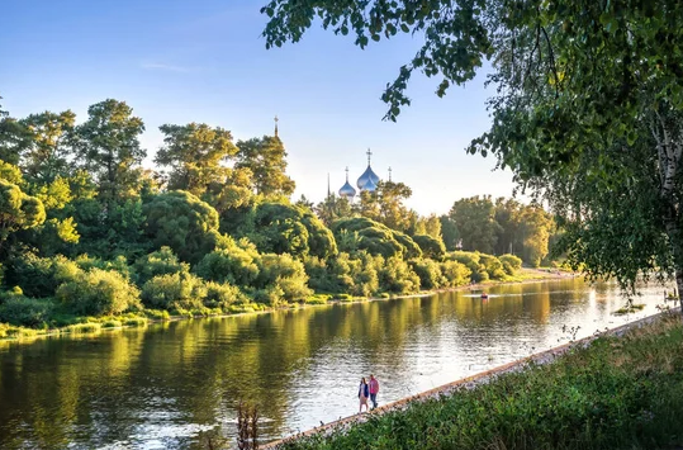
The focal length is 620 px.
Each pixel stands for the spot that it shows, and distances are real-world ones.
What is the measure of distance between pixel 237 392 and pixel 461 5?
22.9m

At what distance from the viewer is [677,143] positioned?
15.0 m

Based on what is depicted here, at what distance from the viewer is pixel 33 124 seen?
6796cm

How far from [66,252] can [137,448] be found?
45.4 metres

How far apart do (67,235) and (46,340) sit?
17612mm

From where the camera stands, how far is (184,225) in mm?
68302

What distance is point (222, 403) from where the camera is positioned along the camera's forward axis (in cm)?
2461

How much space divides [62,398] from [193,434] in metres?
8.32

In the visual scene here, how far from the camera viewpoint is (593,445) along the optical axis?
25.6ft

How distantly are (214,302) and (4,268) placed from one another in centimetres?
1839

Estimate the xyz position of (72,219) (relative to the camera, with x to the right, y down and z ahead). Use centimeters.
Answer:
(-2668, -49, 6225)

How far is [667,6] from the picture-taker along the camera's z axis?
17.3 feet

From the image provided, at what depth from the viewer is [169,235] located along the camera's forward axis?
223 ft

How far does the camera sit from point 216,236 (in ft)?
231

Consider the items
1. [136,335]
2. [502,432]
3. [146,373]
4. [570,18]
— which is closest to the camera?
[570,18]

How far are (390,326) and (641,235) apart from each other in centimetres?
3537

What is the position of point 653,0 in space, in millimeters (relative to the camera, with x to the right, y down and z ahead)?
(2318, -1667, 4570)

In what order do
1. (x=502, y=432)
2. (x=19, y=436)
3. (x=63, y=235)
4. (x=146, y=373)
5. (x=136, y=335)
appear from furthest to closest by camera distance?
1. (x=63, y=235)
2. (x=136, y=335)
3. (x=146, y=373)
4. (x=19, y=436)
5. (x=502, y=432)

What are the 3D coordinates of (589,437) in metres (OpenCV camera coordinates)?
(3.14, 2.69, 7.75)

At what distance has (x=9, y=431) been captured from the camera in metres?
21.1

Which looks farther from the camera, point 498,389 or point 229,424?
point 229,424

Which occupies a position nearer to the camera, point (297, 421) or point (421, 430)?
point (421, 430)
